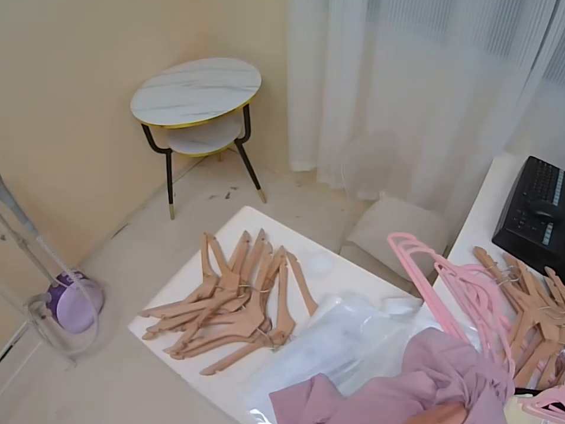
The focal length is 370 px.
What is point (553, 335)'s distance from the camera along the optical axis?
57.4 centimetres

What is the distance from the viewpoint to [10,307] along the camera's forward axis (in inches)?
49.81

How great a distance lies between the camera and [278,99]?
1.806 metres

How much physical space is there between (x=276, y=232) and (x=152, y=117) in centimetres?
75.6

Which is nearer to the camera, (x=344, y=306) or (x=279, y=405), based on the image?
(x=279, y=405)

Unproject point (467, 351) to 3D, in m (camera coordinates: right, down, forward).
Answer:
(0.246, 0.185, 0.416)

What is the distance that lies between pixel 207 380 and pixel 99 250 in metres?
1.142

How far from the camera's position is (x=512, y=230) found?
0.781 metres

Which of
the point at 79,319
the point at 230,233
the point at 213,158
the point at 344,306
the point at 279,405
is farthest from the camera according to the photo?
the point at 213,158

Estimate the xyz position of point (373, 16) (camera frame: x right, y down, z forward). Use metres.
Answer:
(0.282, -0.647, 1.045)

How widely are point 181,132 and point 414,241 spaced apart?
1107mm

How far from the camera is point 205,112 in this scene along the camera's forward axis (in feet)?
4.434

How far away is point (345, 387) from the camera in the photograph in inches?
26.24

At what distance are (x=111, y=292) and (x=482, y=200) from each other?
1.504 metres

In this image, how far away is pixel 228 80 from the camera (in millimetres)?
1387

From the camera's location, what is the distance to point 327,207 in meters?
1.699

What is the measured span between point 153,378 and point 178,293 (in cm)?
60.4

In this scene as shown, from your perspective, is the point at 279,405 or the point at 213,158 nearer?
the point at 279,405

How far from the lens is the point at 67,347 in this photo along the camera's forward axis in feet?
4.142

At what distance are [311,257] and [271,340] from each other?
242 mm

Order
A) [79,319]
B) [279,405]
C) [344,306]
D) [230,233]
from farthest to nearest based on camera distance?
[79,319] → [230,233] → [344,306] → [279,405]

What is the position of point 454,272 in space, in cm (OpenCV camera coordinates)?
(39.3, 13.6, 76.2)

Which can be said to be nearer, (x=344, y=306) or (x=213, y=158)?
(x=344, y=306)
